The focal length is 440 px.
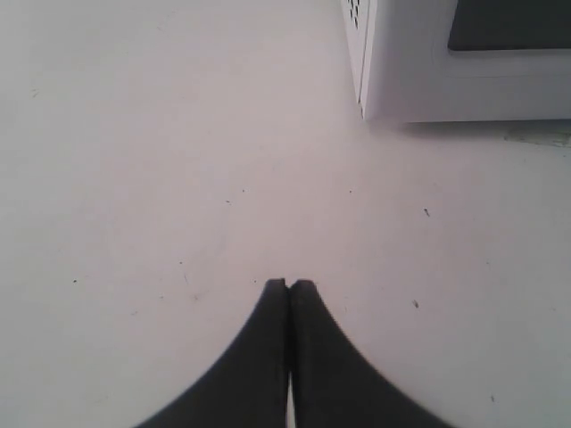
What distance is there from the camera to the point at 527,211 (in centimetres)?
28.7

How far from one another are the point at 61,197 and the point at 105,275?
0.08 metres

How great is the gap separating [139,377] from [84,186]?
152mm

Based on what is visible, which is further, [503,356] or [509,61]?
[509,61]

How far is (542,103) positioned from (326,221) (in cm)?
17.6

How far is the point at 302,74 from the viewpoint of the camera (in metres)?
0.43

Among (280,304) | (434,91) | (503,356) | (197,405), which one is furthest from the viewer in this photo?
(434,91)

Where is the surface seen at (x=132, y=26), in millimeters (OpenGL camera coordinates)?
(-176, 195, -514)

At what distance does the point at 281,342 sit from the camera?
85mm

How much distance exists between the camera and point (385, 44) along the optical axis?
0.27 meters

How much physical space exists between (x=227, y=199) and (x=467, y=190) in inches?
6.46

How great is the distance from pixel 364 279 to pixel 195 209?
0.12 m

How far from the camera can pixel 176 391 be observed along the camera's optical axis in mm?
202

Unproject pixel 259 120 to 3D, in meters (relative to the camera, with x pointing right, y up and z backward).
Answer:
(-0.021, 0.062, -0.368)

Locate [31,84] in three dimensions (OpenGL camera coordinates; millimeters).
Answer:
(-234, 102, -412)

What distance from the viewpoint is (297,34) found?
49.8 centimetres

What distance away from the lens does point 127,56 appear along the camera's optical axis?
45.5cm

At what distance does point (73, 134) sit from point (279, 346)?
1.067 ft

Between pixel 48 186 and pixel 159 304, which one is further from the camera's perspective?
pixel 48 186

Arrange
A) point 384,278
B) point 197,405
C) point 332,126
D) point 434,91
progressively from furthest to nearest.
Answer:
point 332,126 → point 434,91 → point 384,278 → point 197,405

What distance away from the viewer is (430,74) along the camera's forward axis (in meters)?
0.29

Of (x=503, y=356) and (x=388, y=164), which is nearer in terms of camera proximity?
(x=503, y=356)

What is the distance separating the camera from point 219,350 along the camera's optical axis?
21.7cm
